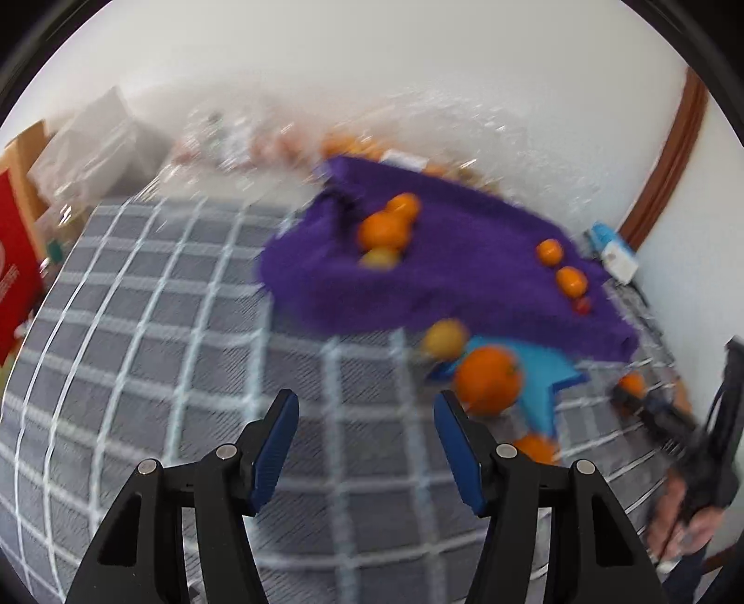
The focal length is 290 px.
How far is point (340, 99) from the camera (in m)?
0.34
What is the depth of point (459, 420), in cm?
8.9
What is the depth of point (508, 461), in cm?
6.7
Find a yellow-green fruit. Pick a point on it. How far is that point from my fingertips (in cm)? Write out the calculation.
Where the fingertips would meet: at (367, 397), depth: about 13.1 cm
Yellow-green fruit: at (445, 340), depth: about 16.7 cm
Ahead = object depth - fingertip depth = 16.7 - 13.1 = 3.6 cm
Right of the fingertips: about 4.7 cm
Down from the fingertips: about -2.4 cm
Straight-line distance = sqrt(ahead^2 + right^2 + down^2) = sqrt(3.6^2 + 4.7^2 + (-2.4)^2) = 6.4 cm
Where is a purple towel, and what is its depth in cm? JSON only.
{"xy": [471, 265], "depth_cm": 25.1}
